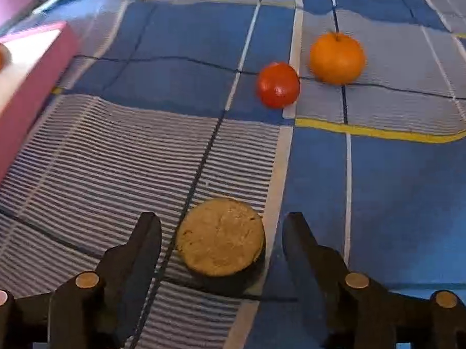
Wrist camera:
**Question:** With the blue checked cloth at pixel 408,187 as the goal, is the required motion of the orange at pixel 337,57 to the left or to the right in the image?
(A) left (B) right
**Answer:** B

**Question:** Assuming the orange at pixel 337,57 stays put, should the blue checked cloth at pixel 408,187 be carried down or up in the picture to reach it?
(A) up (B) down
**Answer:** A

**Question:** in the picture, is the blue checked cloth at pixel 408,187 down or up relative to the red tomato at pixel 278,85?
(A) down (B) up
**Answer:** A

**Question:** I need the blue checked cloth at pixel 408,187 at the red tomato at pixel 278,85. Do I move it left or right in the picture?
(A) right (B) left
**Answer:** B

**Question:** Would you say the red tomato at pixel 278,85 is wider than 2 inches?
(A) Yes (B) No
**Answer:** B

